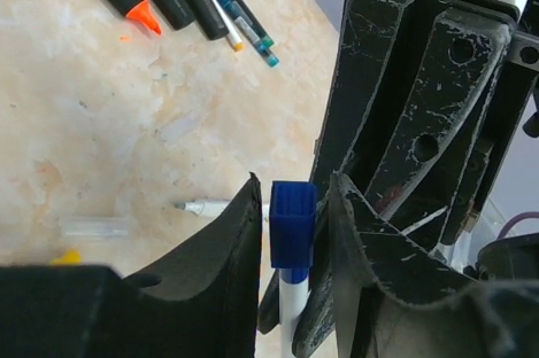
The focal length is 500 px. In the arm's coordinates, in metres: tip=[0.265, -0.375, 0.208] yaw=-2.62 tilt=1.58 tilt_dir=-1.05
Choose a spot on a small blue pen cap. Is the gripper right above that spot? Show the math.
Small blue pen cap: at (292, 193)
Where the gripper would land: (49, 335)
Error right in the picture ≈ -0.005 m (measured in the arm's xy plane; from this camera angle, the point appears right of the landing spot)
Error up in the picture ≈ -0.006 m (measured in the arm's xy plane; from this camera angle, the point appears above the landing spot)
Picture right, in the arm's axes = (cos(yaw), sin(yaw)) = (cos(-2.62), sin(-2.62)) = (-0.867, -0.498)
Picture up, in the arm's axes = (-sin(yaw), cos(yaw)) = (0.498, -0.867)
Move = error right · picture right + error up · picture up = -0.005 · (-0.867, -0.498) + (-0.006) · (0.498, -0.867) = (0.001, 0.008) m
New position = tip + move = (0.265, -0.375) + (0.001, 0.008) = (0.266, -0.367) m
Distance to move = √(0.001² + 0.008²) = 0.008 m
Lined up (within 0.02 m)? 0.008 < 0.02, so yes
